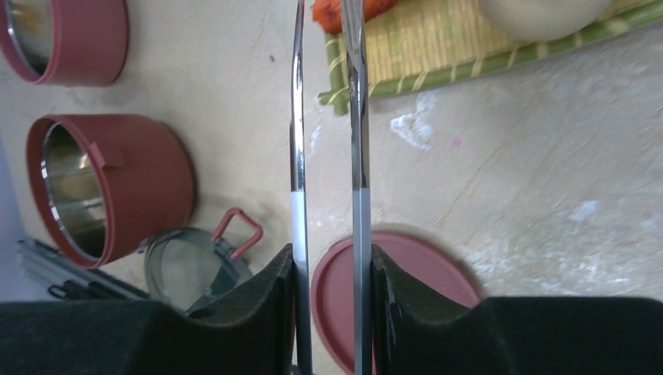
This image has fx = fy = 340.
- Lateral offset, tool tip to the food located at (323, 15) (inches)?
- left: 0.3 inches
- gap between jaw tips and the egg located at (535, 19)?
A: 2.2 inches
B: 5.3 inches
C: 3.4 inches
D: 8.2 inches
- B
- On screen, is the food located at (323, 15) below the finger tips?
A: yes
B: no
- B
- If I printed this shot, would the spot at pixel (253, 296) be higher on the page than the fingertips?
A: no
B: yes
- A
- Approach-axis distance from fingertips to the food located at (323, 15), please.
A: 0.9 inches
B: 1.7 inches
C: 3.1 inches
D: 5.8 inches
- D
